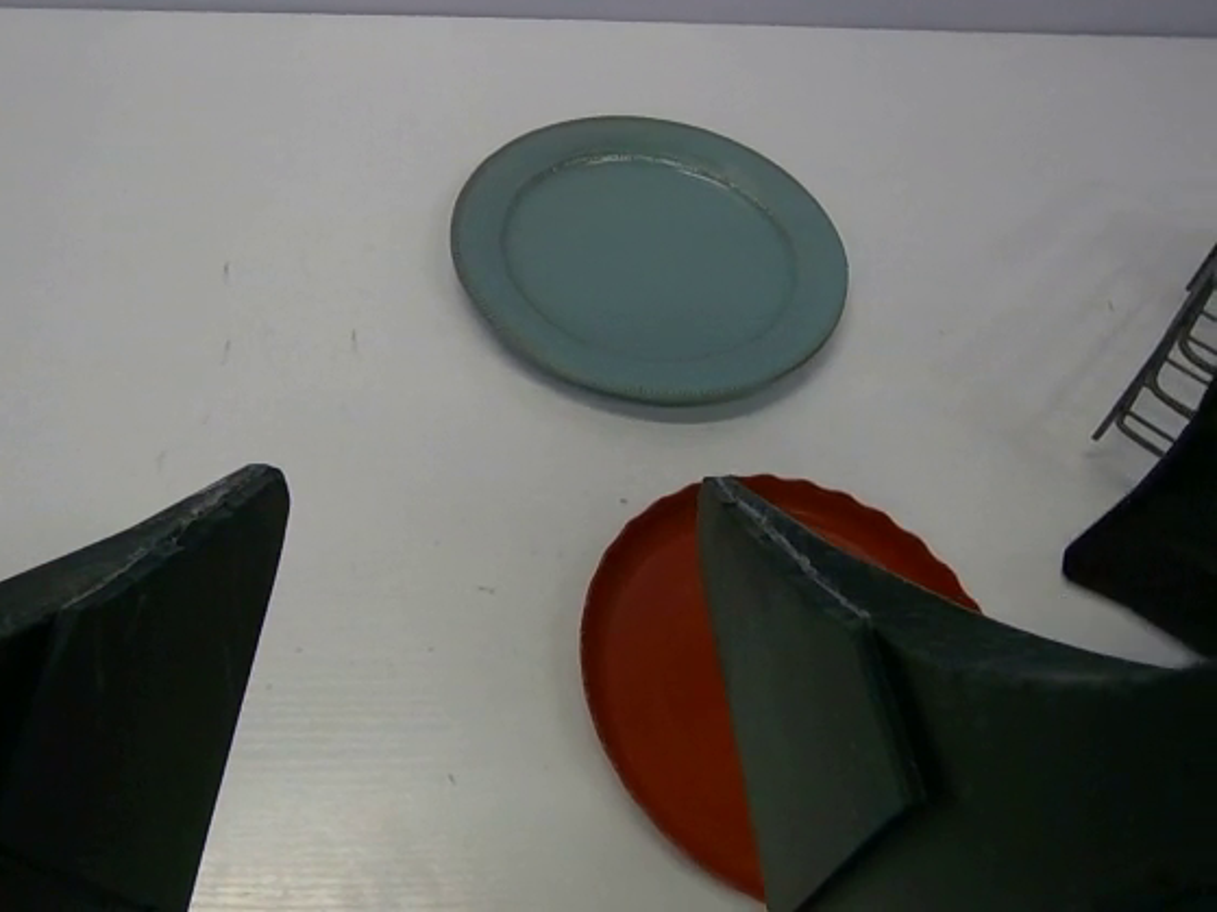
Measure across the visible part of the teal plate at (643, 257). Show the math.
Real span ≈ 21.7 cm
Opposite edges: (451, 227), (846, 293)
Span in the image = √((846 − 451)² + (293 − 227)²) = 400 px
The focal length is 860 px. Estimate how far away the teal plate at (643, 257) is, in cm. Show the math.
Depth = focal length × real span / span in the image = 860 × 21.7 / 400 = 46.7 cm
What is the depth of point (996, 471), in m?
0.418
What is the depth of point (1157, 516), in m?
0.240
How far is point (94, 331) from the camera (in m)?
0.431
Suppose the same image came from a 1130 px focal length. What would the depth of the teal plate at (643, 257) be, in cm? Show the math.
Depth = focal length × real span / span in the image = 1130 × 21.7 / 400 = 61.3 cm
